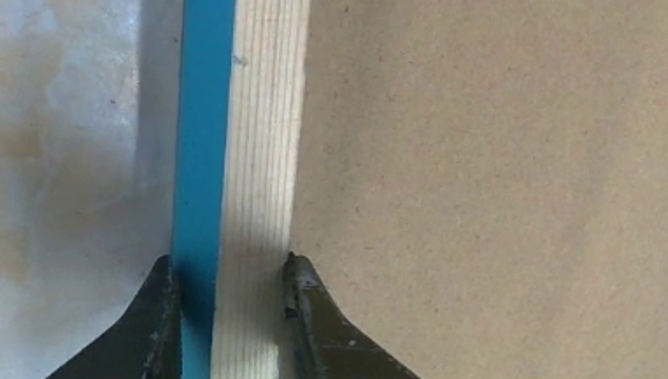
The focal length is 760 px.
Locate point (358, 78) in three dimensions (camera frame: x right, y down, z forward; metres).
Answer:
(0.004, -0.022, 0.153)

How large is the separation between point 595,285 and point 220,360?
11.6cm

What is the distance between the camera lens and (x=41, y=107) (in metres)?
0.124

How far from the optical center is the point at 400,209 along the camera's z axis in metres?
0.171

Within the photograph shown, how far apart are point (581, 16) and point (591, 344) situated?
0.315 ft

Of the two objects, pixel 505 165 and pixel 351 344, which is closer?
pixel 351 344

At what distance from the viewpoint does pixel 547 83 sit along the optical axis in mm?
182

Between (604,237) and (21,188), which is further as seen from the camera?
(604,237)

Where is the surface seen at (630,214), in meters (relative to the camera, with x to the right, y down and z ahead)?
(0.078, 0.007, 0.214)

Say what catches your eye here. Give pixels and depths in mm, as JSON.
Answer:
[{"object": "board", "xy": [619, 72], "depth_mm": 194}, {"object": "wood rail", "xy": [262, 20], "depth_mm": 132}]

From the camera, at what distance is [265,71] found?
0.135 meters

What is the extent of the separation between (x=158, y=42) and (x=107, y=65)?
0.033 ft

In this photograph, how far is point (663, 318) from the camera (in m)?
0.240

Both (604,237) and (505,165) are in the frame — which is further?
(604,237)

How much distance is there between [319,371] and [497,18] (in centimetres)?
10.2

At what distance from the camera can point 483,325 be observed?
19.9 cm

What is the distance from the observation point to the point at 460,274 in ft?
0.617

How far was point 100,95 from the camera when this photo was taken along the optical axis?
129 millimetres
